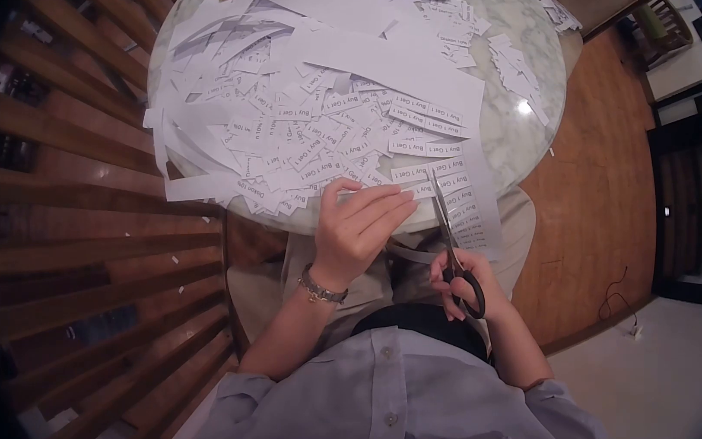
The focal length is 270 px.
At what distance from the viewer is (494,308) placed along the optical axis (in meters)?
0.233

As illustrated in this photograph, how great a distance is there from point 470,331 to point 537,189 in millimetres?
953

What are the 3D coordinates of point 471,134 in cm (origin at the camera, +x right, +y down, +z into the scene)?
(12.8, -9.1, 25.3)

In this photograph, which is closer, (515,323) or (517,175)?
(515,323)

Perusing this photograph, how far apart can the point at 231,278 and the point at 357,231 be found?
409 mm

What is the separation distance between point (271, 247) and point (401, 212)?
0.827m

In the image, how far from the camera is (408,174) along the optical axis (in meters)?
0.266

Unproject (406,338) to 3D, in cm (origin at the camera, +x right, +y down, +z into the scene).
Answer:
(5.9, 13.1, 26.7)

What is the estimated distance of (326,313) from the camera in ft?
0.874

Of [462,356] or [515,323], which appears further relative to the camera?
[462,356]

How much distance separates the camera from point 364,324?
334 mm

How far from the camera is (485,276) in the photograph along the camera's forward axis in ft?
0.782

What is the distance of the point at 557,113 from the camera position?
0.860 ft

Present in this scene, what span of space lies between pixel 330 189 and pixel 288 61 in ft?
0.539

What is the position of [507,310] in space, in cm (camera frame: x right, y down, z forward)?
(16.5, 10.0, 23.7)

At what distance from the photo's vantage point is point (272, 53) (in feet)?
0.851

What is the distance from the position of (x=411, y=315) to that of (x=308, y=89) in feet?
1.014

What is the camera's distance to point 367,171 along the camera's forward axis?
0.871 feet

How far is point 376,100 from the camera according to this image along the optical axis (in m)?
0.263

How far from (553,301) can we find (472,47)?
4.020ft
